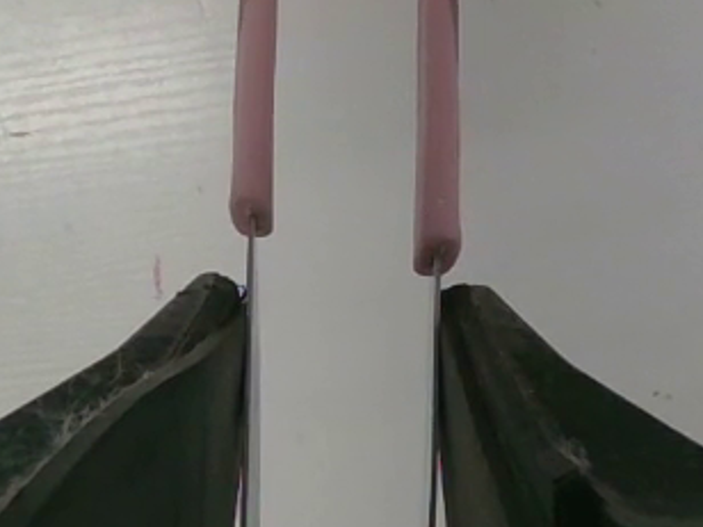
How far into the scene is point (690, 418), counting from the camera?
39.8 centimetres
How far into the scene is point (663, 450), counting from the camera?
8.0 centimetres
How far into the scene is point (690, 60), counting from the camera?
31.9 centimetres
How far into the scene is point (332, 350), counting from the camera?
35.9 centimetres
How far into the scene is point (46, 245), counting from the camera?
32.4 centimetres
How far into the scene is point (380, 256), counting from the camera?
34.2 centimetres
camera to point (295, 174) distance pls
32.2 centimetres
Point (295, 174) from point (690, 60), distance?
13.6 centimetres
